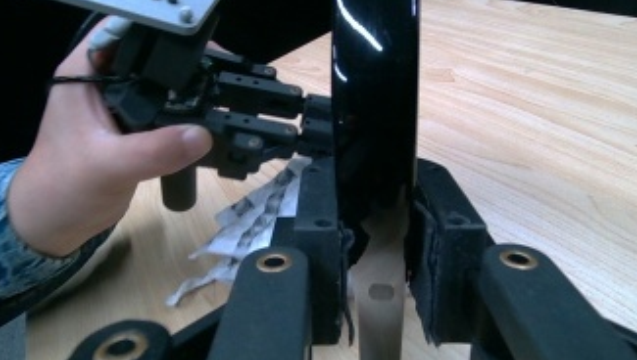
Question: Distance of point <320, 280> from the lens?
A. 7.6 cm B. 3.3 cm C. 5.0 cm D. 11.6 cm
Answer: A

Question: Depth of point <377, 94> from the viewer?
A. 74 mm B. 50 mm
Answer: A

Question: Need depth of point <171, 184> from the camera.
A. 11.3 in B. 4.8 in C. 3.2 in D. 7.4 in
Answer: A

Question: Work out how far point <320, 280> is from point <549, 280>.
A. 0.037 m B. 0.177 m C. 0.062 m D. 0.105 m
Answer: A

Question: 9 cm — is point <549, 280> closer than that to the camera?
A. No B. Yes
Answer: B

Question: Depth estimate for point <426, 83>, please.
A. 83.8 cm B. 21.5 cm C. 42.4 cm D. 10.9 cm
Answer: C

